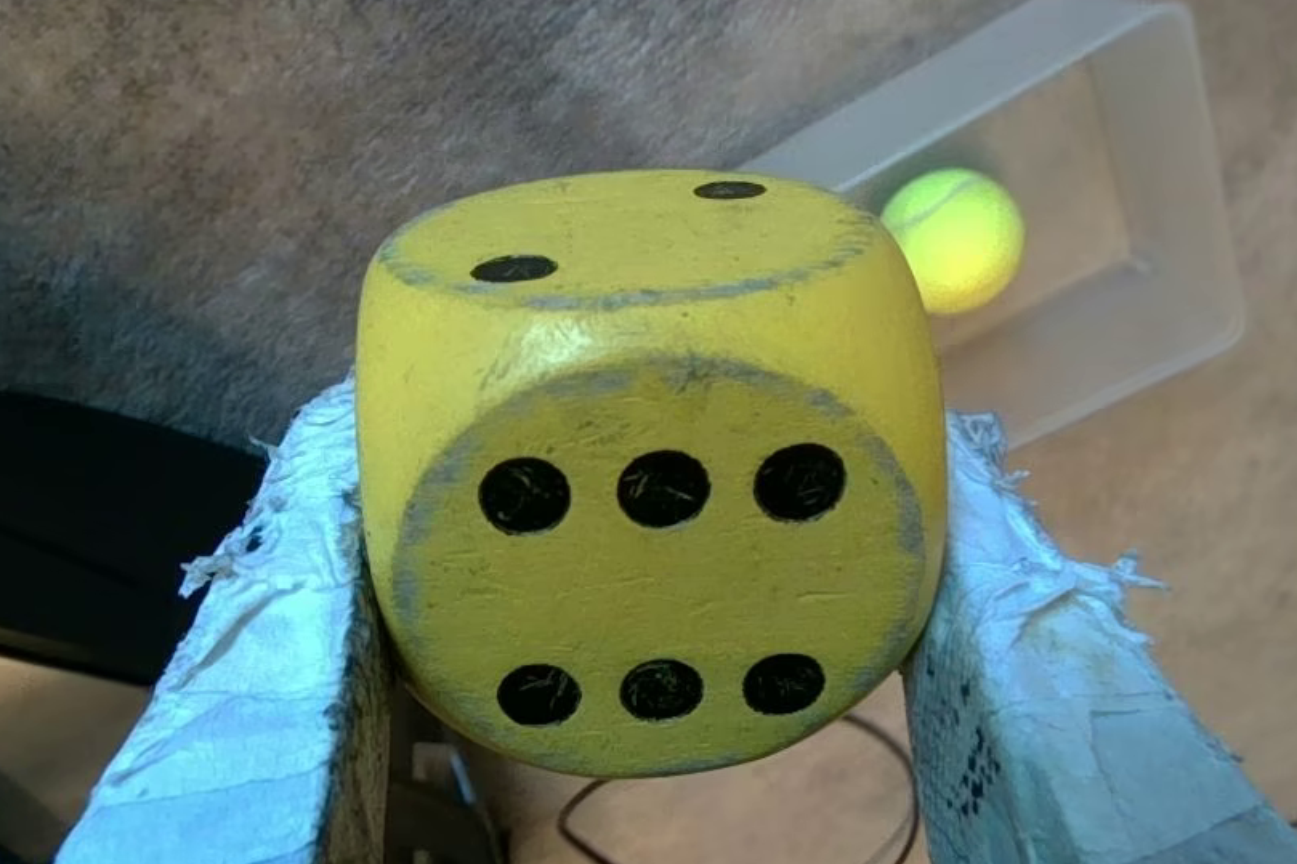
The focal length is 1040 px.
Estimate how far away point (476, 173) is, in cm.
47.4
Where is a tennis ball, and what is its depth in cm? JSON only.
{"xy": [953, 239], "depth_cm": 47.8}
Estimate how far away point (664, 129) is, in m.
0.469
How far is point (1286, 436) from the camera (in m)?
0.617
